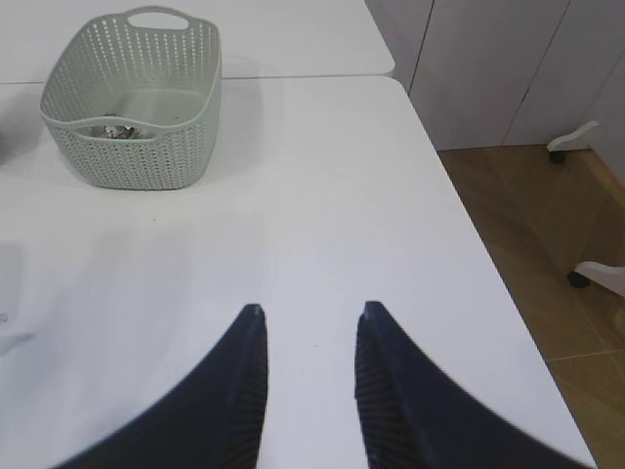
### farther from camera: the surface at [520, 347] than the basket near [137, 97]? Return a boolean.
false

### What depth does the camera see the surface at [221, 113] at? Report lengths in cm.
59.2 cm

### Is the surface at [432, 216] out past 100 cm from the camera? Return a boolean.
false

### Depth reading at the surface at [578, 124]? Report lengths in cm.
169.8 cm

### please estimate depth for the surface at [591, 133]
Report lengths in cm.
165.3 cm

